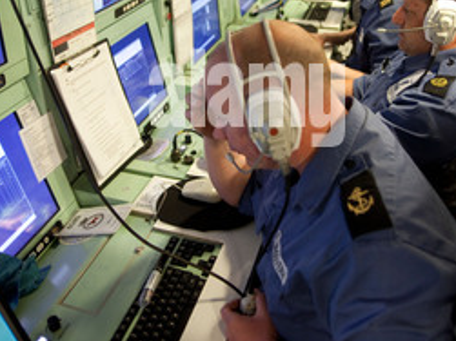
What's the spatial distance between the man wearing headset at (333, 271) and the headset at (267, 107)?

0.27 meters

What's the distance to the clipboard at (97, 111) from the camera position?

1.19 meters

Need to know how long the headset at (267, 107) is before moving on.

0.23 meters

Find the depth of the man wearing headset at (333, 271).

0.80 meters

